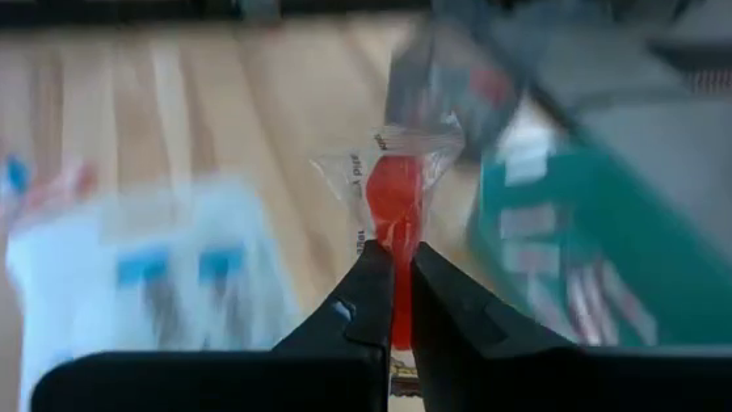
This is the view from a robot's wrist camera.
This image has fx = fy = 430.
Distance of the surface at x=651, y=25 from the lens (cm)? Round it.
Around 289 cm.

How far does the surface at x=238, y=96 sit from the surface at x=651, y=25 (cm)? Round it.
Around 341 cm.

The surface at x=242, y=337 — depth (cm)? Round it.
Around 28 cm.

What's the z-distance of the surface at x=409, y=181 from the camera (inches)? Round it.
Around 4 in.

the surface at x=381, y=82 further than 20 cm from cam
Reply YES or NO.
YES.

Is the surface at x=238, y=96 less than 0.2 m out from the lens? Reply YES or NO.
NO.

